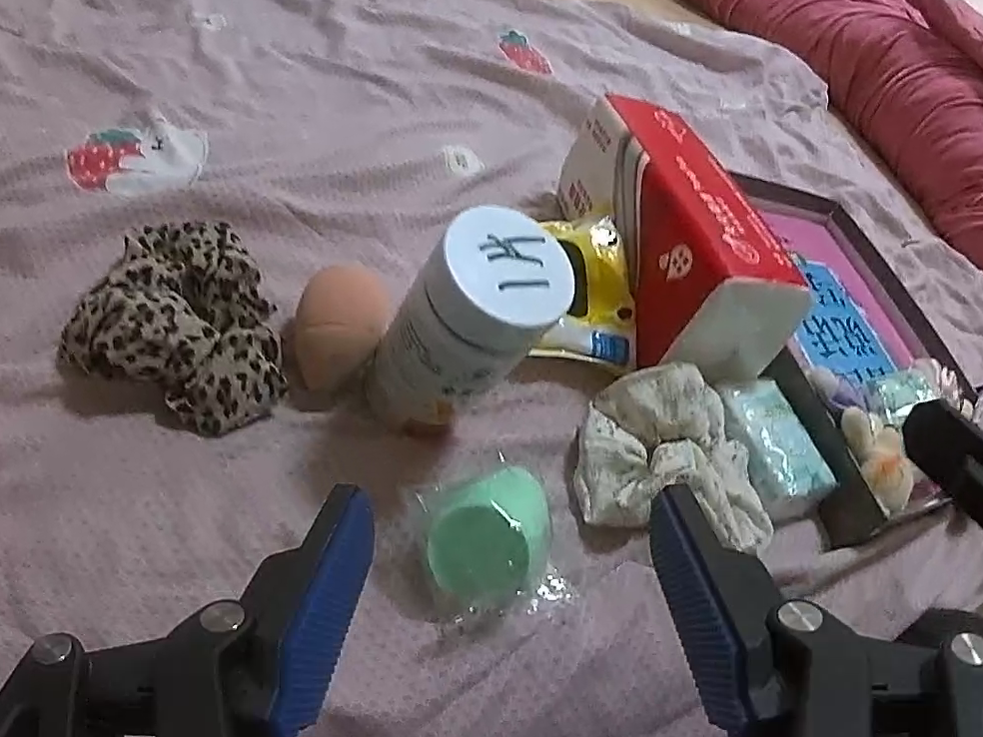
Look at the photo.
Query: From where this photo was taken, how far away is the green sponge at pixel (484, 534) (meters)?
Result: 0.200 meters
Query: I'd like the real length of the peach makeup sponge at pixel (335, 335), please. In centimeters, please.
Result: 5.8 centimeters
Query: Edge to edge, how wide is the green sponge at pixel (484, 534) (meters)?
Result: 0.046 meters
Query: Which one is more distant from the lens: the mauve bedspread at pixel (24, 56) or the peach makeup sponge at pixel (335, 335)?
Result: The mauve bedspread
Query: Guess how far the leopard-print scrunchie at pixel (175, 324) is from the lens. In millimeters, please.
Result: 208 millimeters
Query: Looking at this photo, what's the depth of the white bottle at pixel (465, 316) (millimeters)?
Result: 191 millimeters
